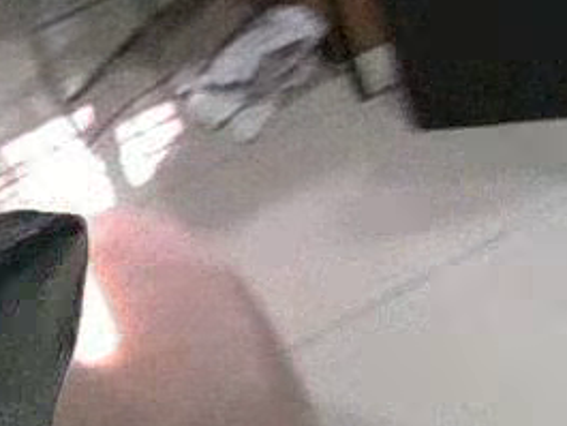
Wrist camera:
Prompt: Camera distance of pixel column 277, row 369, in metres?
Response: It's 0.716 metres away.

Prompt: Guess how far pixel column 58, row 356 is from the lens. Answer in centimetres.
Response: 9.9 centimetres from the camera.

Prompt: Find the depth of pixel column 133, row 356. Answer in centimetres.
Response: Estimated at 69.3 centimetres.

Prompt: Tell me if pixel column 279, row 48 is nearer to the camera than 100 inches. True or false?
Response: true

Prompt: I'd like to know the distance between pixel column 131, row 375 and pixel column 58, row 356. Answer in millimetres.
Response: That's roughly 591 millimetres.

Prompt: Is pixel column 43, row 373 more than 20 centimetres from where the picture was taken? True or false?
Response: false

